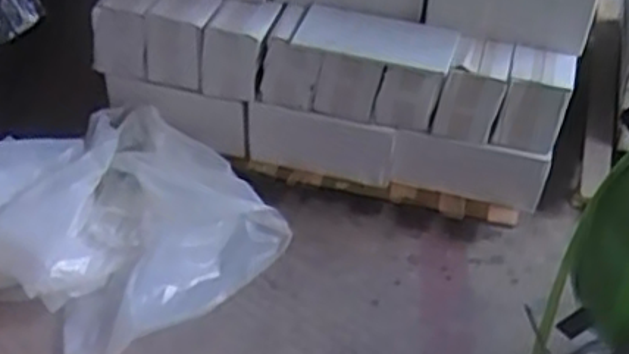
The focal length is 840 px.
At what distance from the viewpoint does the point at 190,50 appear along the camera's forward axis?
1890 mm

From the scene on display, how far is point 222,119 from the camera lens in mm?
1925

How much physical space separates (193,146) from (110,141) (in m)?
0.18

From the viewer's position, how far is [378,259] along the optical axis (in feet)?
6.08

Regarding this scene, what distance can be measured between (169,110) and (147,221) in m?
0.31

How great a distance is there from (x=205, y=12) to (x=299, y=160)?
0.39m

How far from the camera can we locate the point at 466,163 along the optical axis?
1.78 meters

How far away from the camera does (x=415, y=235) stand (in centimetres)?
188.2

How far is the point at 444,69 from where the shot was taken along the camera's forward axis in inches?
65.12

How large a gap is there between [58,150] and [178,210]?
0.32 m

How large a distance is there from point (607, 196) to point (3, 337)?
46.33 inches

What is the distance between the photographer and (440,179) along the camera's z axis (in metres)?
1.82

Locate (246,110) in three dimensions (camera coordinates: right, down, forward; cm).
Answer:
(-15.3, -14.8, 190.1)

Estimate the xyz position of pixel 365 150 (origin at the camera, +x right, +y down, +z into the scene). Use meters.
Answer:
(0.111, -0.058, 1.846)

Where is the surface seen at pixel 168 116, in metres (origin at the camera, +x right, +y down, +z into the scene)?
(-0.340, -0.139, 1.971)

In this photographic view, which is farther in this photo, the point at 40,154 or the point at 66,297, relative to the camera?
the point at 40,154

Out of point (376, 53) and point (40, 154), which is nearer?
point (376, 53)

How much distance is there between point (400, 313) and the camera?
172.4 centimetres

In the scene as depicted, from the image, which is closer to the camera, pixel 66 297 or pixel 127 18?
pixel 66 297

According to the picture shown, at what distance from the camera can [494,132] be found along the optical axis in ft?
5.66

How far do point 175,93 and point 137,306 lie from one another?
515mm
